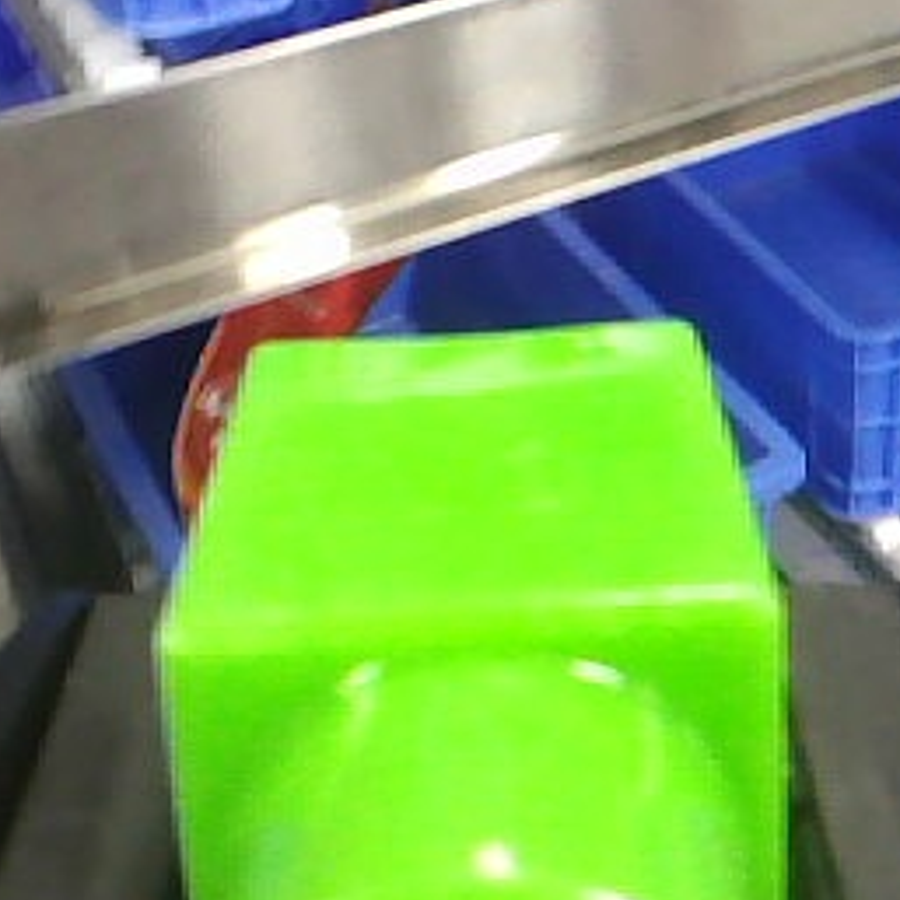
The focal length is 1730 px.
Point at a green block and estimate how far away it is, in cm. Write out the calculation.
Location: (453, 502)
Endpoints: (171, 749), (786, 715)
Size in pixels = √((786 − 171)² + (749 − 715)²) = 616 px
True size ≈ 3.3 cm
Depth = focal length × true size / size in pixels = 1730 × 3.3 / 616 = 9.3 cm
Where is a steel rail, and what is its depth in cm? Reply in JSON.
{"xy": [786, 8], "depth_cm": 69.3}
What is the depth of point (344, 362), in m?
0.118
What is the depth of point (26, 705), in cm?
10.0
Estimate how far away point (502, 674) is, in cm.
9.2
